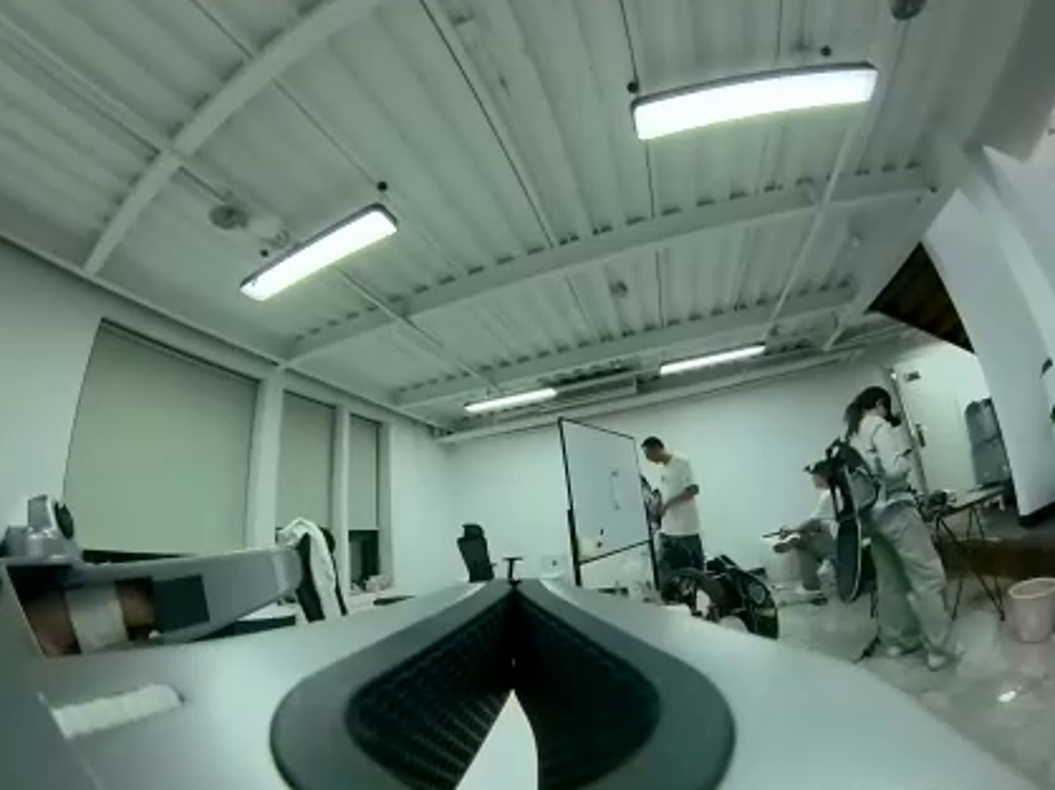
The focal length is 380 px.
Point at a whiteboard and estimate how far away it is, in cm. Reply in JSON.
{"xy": [604, 460], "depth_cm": 261.3}
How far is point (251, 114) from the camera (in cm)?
130.9
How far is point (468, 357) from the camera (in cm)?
411.0
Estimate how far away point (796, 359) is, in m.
4.273
